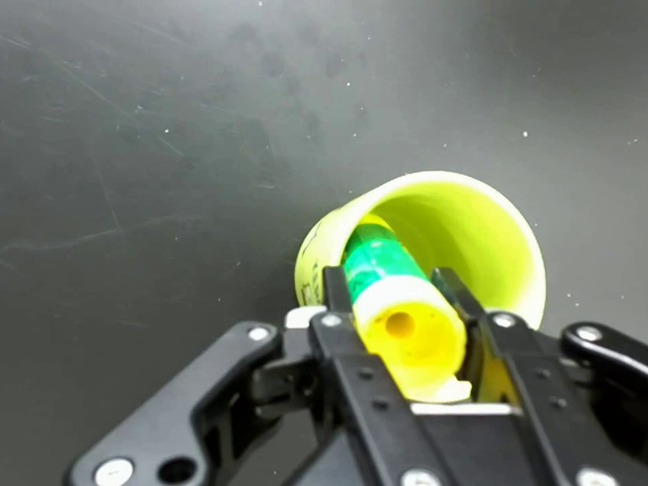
(1) How far is the glue stick seen at <379, 260> from the spot at pixel <484, 208>?
Solution: 5.5cm.
(2) Give the 3D distance separating the spot at pixel <36, 113> and the spot at pixel <632, 26>.
Solution: 35.2cm.
(3) Between the spot at pixel <146, 372> and the spot at pixel <566, 316>, what's the distance?
Solution: 24.3cm.
(4) Which has more distance from the camera: the glue stick seen at <379, 260> or the spot at pixel <256, 394>?
Solution: The glue stick seen at <379, 260>.
(5) The spot at pixel <632, 26> — depth?
Solution: 31.7cm.
